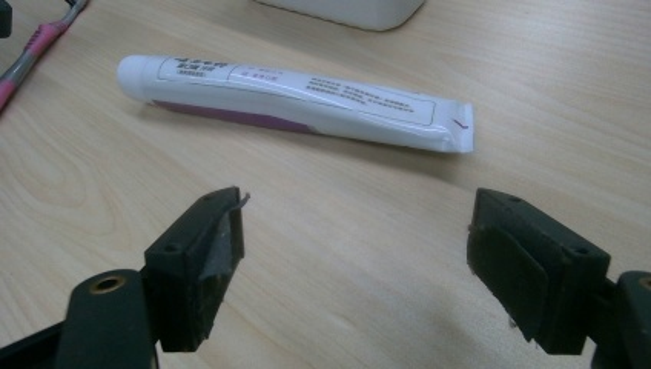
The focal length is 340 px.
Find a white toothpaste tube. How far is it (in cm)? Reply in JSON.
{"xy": [278, 99], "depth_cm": 16.7}
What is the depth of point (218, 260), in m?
0.079
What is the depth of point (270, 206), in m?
0.161
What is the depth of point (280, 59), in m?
0.226
